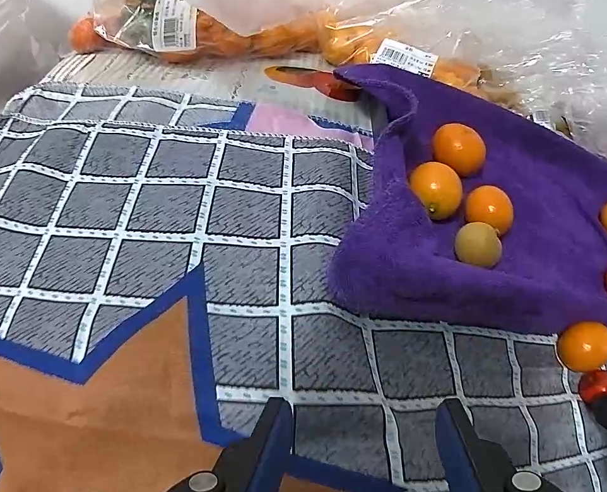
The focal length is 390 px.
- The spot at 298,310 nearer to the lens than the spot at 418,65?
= Yes.
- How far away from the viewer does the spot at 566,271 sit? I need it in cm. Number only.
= 23.2
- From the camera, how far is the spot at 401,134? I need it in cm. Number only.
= 21.7
